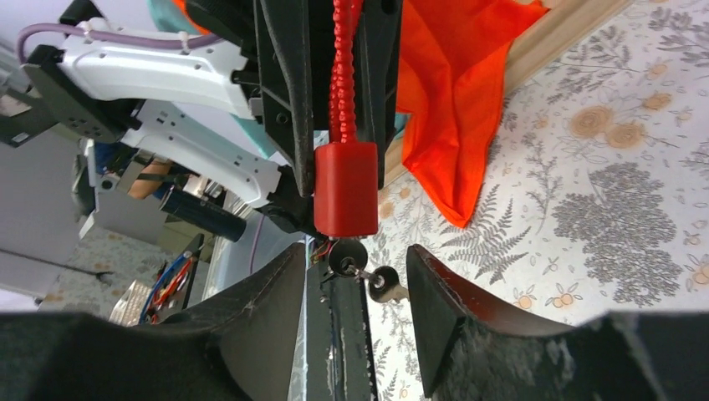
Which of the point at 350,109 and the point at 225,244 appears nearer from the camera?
the point at 350,109

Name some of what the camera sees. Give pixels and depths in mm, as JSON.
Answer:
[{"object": "key", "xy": [380, 282], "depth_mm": 127}]

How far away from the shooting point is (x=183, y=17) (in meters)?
0.38

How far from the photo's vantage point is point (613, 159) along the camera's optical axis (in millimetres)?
336

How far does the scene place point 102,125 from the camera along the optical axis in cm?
38.9

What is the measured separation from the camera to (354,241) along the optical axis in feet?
0.42

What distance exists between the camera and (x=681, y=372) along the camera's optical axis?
1.19 inches

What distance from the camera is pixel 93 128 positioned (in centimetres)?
39.7

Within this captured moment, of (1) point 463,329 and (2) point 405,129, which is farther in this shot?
(2) point 405,129

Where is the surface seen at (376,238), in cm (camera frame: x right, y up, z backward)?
(2.8, -5.1, -54.2)

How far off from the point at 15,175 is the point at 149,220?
709 mm

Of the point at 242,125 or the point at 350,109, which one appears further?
the point at 242,125

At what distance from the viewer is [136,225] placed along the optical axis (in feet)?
7.54

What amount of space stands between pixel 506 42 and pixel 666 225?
30.1 cm

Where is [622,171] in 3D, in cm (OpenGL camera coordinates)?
(24.0, 3.0, -32.4)

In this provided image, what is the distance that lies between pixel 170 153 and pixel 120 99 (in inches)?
3.21

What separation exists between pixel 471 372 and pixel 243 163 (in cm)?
47.9

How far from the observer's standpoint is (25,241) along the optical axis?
181.0 cm
